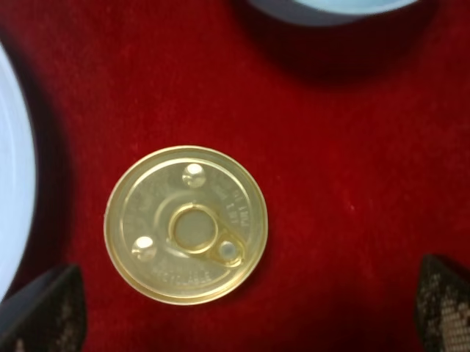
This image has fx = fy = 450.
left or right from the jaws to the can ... Left
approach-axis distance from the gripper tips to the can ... 0.06 m
